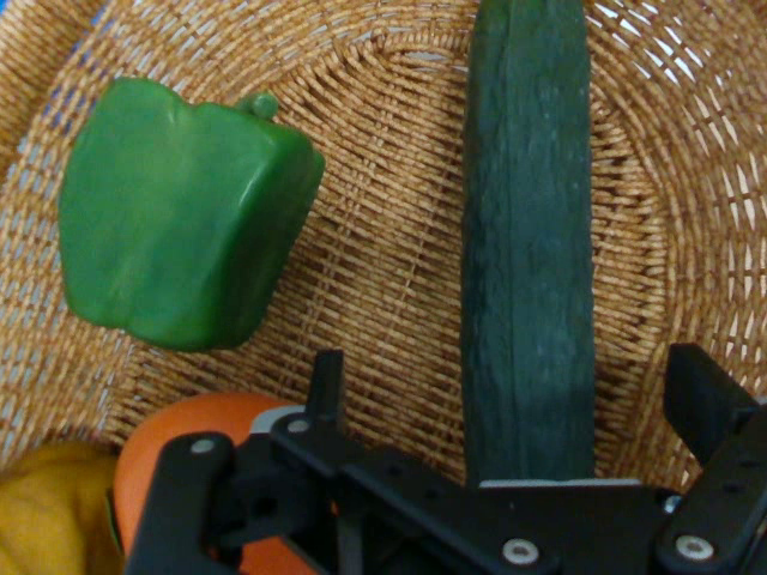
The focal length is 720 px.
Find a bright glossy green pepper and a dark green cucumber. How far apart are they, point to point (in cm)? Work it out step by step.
Bright glossy green pepper: at (181, 215), depth ≈ 20.6 cm
Dark green cucumber: at (527, 277), depth ≈ 19.6 cm
Difference in the image plane ≈ 9.8 cm
Depth difference = 20.6 - 19.6 = 1.0 cm
Straight-line distance = sqrt(difference in the image plane^2 + depth difference^2) = sqrt(9.8^2 + 1.0^2) = 9.9 cm
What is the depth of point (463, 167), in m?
0.22
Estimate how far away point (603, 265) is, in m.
0.24
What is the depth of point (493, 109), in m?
0.21
